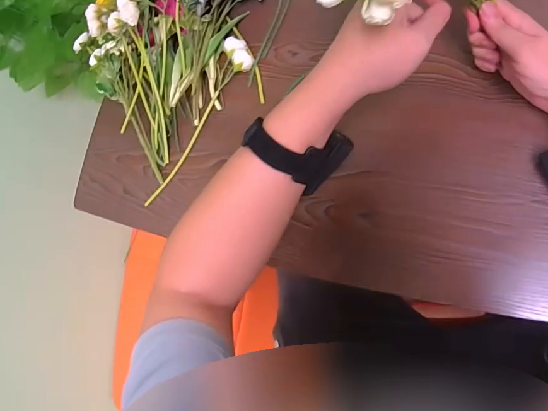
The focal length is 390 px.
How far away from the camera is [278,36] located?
0.526 m

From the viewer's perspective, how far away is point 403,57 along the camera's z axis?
0.281m

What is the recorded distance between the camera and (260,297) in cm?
93.4

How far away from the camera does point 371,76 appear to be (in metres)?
0.286

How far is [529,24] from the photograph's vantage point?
283 millimetres

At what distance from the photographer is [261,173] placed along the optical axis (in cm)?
32.4

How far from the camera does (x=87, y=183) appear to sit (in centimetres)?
67.0

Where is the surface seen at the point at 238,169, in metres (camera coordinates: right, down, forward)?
(-0.030, -0.031, 0.329)

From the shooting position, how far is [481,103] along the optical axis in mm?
391

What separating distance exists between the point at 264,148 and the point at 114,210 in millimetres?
406

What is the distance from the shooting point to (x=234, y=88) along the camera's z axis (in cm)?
54.1

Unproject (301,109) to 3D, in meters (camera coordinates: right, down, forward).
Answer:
(0.021, -0.077, 0.301)

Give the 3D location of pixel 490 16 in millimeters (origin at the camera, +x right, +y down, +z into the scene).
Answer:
(200, -183, 295)
